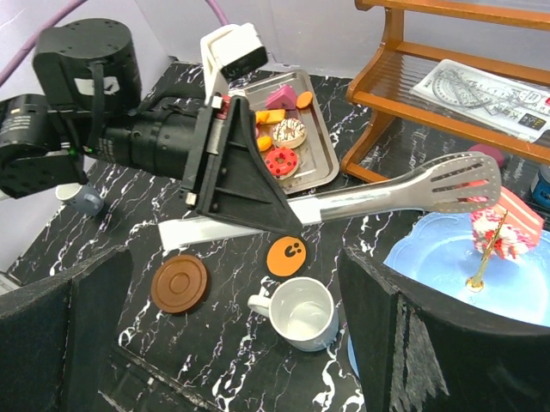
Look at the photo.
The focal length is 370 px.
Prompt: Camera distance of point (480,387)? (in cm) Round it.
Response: around 6 cm

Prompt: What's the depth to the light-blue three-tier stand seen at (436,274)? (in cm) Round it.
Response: around 36 cm

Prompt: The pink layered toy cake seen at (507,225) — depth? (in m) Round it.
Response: around 0.31 m

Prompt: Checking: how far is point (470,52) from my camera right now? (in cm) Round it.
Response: around 58 cm

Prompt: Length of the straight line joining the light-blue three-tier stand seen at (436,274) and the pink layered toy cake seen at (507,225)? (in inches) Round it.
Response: around 3 in

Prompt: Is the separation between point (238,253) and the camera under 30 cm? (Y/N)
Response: N

